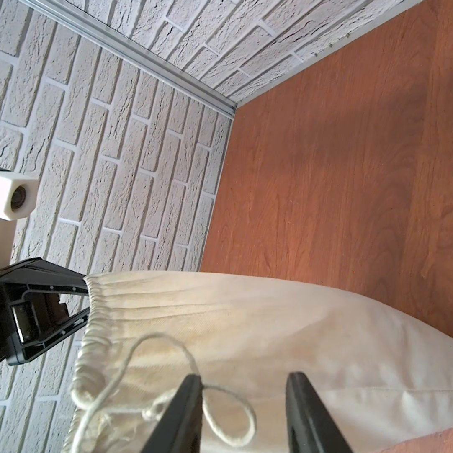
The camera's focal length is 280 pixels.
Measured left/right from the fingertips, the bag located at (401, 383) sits 105 millimetres to the right.
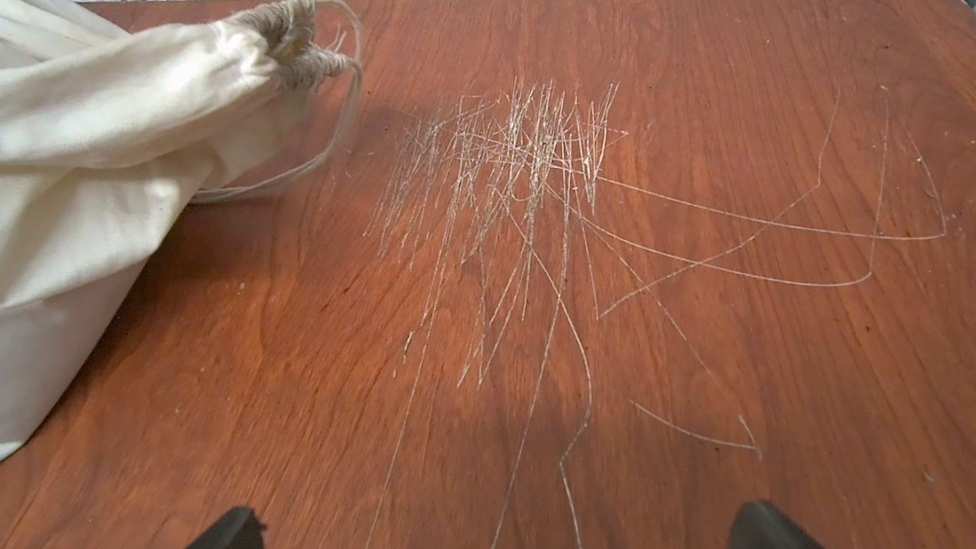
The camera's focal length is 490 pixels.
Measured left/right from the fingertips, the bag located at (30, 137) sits 129 millimetres to the left.
